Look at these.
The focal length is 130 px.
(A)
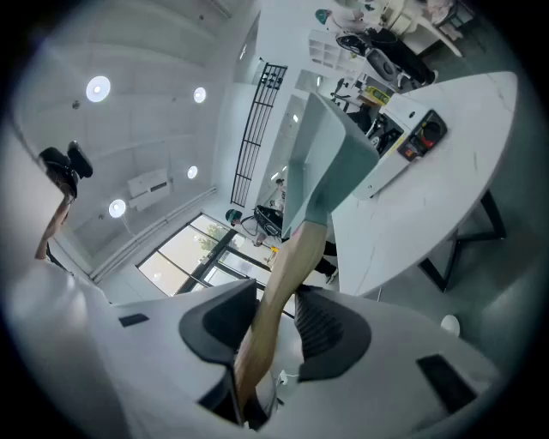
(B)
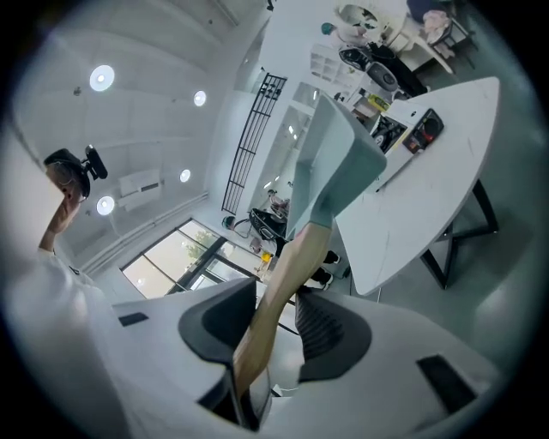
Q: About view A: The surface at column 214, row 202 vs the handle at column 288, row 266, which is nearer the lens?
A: The handle at column 288, row 266.
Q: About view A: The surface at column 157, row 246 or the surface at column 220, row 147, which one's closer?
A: The surface at column 157, row 246.
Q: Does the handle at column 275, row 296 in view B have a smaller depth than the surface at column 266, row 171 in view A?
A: Yes.
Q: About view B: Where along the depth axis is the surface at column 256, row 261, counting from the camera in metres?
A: About 4.9 m.
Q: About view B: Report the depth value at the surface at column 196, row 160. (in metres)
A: About 4.7 m.
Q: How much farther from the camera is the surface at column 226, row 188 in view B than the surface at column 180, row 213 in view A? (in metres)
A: 1.1 m.
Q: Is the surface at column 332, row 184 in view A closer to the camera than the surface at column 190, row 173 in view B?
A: Yes.
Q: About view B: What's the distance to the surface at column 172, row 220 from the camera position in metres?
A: About 4.6 m.
